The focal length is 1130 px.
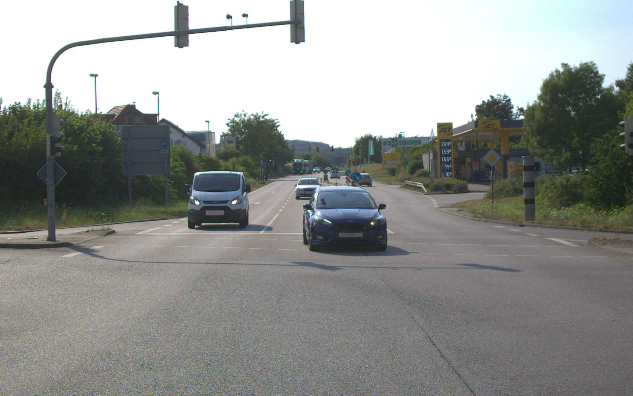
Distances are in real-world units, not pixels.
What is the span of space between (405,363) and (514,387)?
1.37m

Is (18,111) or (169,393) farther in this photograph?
(18,111)

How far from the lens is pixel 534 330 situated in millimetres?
12169

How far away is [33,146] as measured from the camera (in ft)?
165

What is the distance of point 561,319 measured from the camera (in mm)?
13209

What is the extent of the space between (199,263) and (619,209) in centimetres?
2590

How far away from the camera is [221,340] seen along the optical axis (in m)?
11.2

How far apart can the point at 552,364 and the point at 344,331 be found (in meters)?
2.90

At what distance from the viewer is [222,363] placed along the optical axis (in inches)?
384

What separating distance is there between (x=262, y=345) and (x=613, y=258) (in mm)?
13638

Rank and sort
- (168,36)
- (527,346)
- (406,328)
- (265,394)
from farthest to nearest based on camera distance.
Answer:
(168,36), (406,328), (527,346), (265,394)

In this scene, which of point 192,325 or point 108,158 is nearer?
point 192,325

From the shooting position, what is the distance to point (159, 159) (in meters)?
58.1

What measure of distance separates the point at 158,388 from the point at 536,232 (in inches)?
1053

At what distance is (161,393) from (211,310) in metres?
5.50

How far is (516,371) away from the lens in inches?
373

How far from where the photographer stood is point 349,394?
841 centimetres

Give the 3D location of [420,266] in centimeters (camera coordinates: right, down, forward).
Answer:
(200, 136, 2120)

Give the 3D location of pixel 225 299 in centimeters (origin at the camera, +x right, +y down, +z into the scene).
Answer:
(-121, 141, 1530)

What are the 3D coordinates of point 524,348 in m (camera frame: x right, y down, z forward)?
(1.99, 1.46, 10.73)

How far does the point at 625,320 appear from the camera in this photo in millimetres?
13034

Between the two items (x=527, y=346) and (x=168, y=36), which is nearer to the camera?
(x=527, y=346)

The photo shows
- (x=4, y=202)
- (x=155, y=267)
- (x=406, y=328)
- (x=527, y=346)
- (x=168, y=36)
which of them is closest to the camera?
(x=527, y=346)
